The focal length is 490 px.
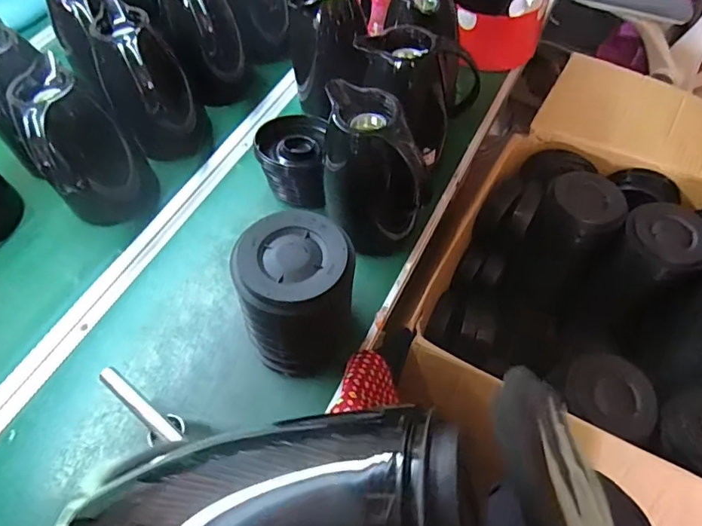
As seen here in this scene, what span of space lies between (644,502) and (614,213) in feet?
1.350

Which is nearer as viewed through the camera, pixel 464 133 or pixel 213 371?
pixel 213 371

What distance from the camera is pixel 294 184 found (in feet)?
2.363

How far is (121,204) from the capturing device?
0.723 meters

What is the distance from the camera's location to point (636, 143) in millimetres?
799

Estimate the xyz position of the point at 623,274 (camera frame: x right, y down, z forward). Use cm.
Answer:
(43.5, 1.9, 75.9)

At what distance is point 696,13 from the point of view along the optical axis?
3.388ft

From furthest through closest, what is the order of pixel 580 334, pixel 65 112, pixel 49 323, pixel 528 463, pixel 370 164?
pixel 580 334, pixel 65 112, pixel 49 323, pixel 370 164, pixel 528 463

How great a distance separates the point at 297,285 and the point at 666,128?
2.384ft

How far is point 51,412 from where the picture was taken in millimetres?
589

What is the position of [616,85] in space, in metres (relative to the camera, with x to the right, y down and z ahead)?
(0.472, -0.315, 0.847)

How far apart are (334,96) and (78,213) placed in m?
0.435

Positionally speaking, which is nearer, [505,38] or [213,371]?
[213,371]

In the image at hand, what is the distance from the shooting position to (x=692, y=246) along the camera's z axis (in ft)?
2.297

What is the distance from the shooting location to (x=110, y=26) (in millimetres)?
701

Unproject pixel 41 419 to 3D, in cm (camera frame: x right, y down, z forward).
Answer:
(-36.4, 18.4, 58.5)

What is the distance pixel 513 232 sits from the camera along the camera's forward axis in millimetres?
797

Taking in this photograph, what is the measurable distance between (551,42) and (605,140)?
660 millimetres

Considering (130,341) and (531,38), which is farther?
(531,38)

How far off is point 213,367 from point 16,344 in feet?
0.923

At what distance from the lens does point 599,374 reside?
649 mm

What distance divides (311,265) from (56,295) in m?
0.425

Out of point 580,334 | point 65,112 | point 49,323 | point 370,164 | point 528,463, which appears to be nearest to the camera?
point 528,463
